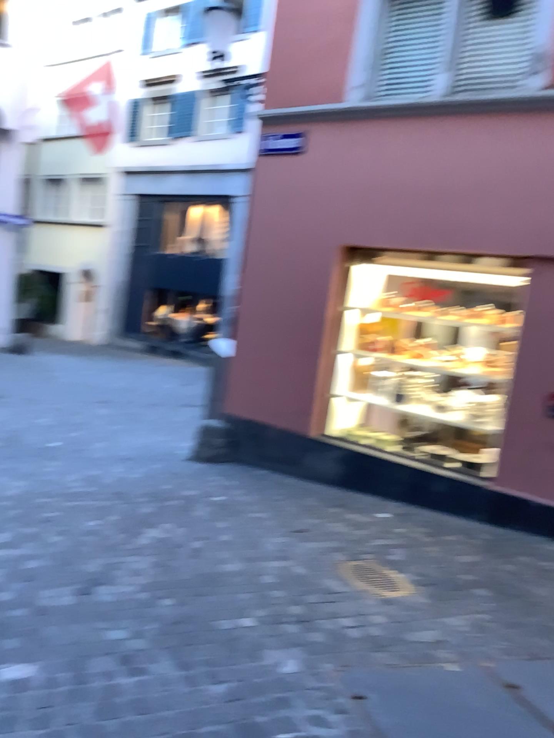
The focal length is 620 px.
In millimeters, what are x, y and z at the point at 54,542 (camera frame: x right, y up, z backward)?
(-1287, -1055, -3607)

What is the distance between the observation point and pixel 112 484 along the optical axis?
495 centimetres

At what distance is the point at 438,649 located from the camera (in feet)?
9.07

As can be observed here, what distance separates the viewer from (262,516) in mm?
4543

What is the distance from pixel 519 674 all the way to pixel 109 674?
5.51 feet

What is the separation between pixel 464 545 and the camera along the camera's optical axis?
4.34 m

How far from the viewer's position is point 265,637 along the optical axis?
269 cm

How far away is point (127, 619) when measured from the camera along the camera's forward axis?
272cm

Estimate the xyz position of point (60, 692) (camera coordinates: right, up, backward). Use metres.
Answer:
(-0.75, -1.15, -2.16)

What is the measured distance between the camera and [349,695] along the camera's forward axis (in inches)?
91.7

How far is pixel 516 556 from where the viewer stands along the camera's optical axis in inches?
166

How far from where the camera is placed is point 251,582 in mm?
3285

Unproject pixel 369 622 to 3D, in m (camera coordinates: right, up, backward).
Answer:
(0.44, -1.25, -2.95)

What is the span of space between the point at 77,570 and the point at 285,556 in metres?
1.21
